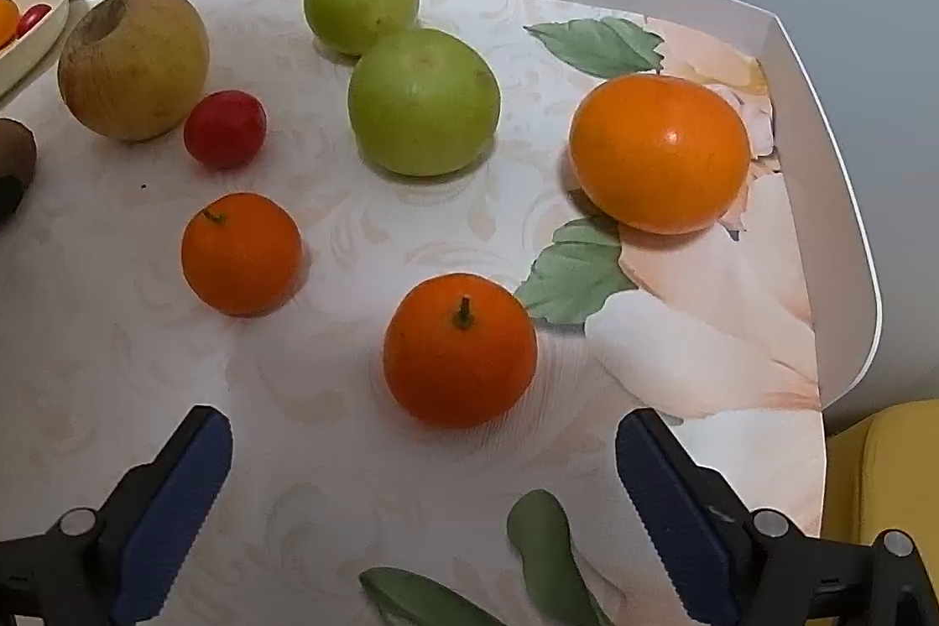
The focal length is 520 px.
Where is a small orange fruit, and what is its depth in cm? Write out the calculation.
Location: (458, 352)
Edge pixels: (459, 273), (459, 428)
Size in the image = 428 − 273 = 155 px
Actual size ≈ 3.7 cm
Distance from the camera = focal length × actual size / size in the image = 520 × 3.7 / 155 = 12.4 cm
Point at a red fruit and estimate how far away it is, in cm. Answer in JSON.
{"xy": [225, 127], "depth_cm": 17.3}
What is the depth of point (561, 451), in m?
0.12
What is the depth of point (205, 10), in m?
0.27
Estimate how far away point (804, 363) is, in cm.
12.4
